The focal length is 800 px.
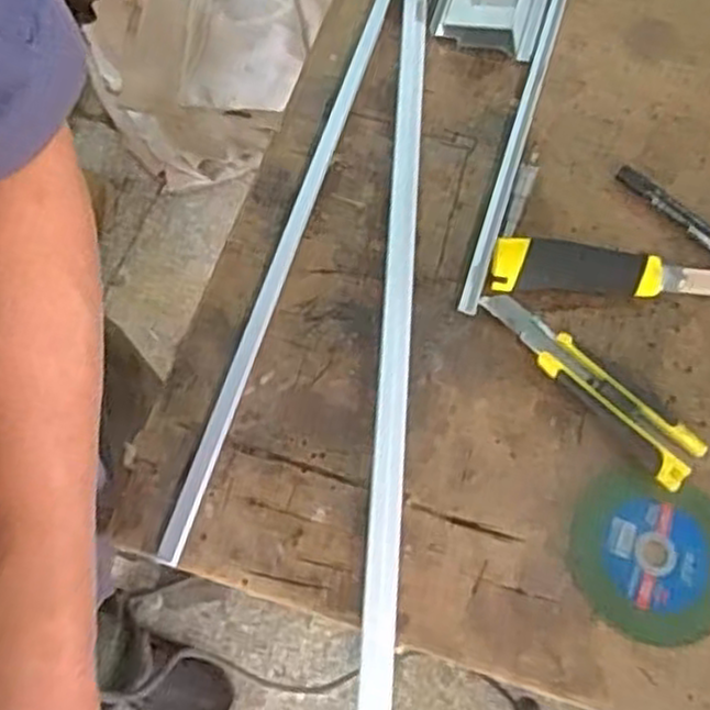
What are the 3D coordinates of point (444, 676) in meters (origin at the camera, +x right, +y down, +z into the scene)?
(0.140, 0.485, 1.320)

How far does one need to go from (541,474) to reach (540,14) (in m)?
0.390

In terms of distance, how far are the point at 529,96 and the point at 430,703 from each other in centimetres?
99.3

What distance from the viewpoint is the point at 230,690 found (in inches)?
51.05

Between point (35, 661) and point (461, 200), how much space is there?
16.61 inches

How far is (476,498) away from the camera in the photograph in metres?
0.544

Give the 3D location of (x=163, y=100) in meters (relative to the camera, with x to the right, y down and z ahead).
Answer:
(-0.402, -0.539, 1.622)

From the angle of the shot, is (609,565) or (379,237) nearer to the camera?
(609,565)

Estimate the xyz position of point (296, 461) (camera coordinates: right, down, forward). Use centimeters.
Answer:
(-3.9, 6.7, 54.9)

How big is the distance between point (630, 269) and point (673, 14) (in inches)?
10.65

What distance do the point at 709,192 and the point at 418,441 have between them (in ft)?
1.013

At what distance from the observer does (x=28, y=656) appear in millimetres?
333

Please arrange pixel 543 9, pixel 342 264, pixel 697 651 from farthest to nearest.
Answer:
pixel 543 9, pixel 342 264, pixel 697 651

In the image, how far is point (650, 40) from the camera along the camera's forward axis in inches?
26.19

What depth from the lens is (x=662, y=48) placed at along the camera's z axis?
26.02 inches

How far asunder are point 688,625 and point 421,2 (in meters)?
0.513

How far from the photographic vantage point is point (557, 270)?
1.927ft

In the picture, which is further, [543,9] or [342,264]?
[543,9]

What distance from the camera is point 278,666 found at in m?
1.310

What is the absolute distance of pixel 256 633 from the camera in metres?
1.334

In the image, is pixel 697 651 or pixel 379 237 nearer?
pixel 697 651

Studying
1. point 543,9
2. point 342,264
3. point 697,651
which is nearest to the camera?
point 697,651

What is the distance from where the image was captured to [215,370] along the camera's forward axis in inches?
22.26
